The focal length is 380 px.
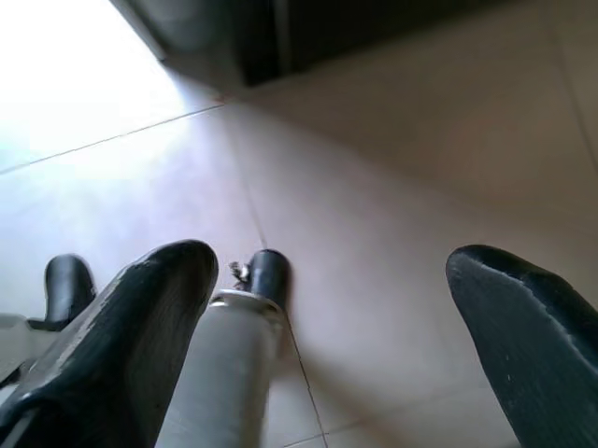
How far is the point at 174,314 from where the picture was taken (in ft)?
0.248

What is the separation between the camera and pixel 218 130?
0.643 metres

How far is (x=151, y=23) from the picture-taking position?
1.859 ft

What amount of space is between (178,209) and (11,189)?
11.50 inches

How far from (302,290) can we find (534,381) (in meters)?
0.581

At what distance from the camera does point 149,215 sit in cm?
64.0

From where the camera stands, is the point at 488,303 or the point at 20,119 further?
the point at 20,119

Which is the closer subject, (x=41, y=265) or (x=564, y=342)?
(x=564, y=342)

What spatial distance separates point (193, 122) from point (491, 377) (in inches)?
24.97

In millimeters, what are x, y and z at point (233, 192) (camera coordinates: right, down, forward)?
(-114, -47, 642)

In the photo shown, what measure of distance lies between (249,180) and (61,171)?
0.326 metres

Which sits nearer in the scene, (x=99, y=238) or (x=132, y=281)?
(x=132, y=281)

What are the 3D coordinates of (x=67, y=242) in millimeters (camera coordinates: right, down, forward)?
(-399, 38, 640)

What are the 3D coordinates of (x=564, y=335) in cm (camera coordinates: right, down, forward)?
(4.4, 1.9, 6.2)

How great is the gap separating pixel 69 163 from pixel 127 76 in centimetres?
18.1

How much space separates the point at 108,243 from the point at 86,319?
64.7 cm

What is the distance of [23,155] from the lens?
2.101ft

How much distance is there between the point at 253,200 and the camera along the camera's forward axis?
0.642 m

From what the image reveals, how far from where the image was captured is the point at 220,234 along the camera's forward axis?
641 mm

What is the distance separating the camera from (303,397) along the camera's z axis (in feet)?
2.102

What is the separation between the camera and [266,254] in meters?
0.628
